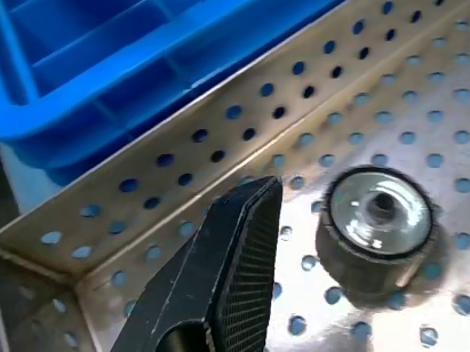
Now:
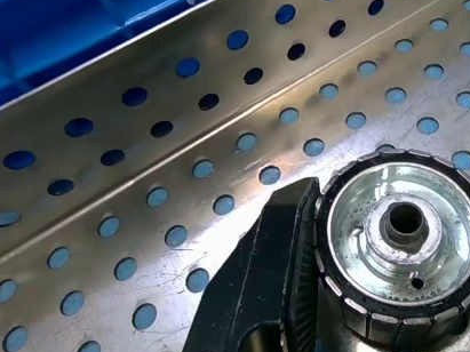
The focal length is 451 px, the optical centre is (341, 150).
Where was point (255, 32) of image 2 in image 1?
[278, 83]
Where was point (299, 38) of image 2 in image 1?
[309, 82]
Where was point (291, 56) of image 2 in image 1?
[305, 96]
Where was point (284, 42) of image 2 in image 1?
[299, 87]
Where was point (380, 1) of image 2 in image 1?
[366, 49]
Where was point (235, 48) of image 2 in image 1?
[265, 95]
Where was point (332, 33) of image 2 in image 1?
[333, 76]
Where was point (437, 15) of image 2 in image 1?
[408, 54]
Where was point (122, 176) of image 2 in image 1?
[192, 193]
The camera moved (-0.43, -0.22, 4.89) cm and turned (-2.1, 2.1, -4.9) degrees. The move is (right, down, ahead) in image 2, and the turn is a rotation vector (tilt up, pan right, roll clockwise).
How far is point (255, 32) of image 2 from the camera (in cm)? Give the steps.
Match in image 1: (278, 83)
Lens distortion: small
Without the rotation = (278, 83) rotated by (2.1, -2.1, 4.9) degrees = (267, 60)
Parallax in y = 60 - 32 = 28 px
Pixels from centre = 60 - 150 = -90 px
Depth = (focal length * move down - pixels from centre * move ahead) / parallax = (451 * (-0.22) - (-90) * 4.89) / 28 = (-99.22 - (-440.1)) / 28 = 340.88 / 28 = 12.2 cm
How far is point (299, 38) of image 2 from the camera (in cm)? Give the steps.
Match in image 1: (309, 82)
Lens distortion: small
Without the rotation = (309, 82) rotated by (2.1, -2.1, 4.9) degrees = (299, 62)
Parallax in y = 62 - 38 = 24 px
Pixels from centre = 62 - 150 = -88 px
Depth = (focal length * move down - pixels from centre * move ahead) / parallax = (451 * (-0.22) - (-88) * 4.89) / 24 = (-99.22 - (-430.32)) / 24 = 331.1 / 24 = 13.8 cm
